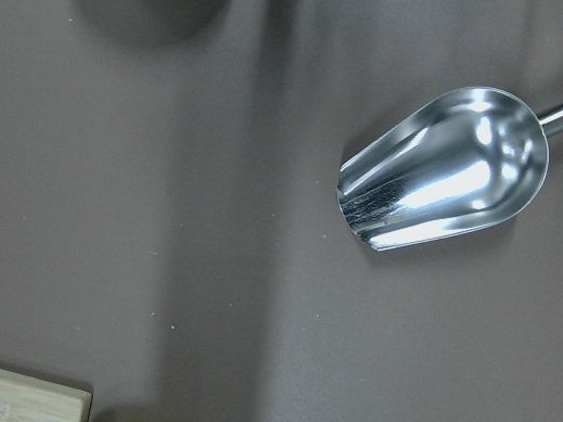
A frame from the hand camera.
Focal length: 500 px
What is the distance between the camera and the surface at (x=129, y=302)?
about 41.2 centimetres
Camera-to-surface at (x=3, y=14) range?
about 42.4 centimetres
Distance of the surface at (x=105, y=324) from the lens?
about 41.4 centimetres
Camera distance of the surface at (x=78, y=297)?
about 41.7 centimetres
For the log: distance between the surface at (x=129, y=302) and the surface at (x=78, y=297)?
about 4.4 centimetres
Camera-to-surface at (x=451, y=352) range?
about 38.2 centimetres
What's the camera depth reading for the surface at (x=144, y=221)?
about 41.0 centimetres
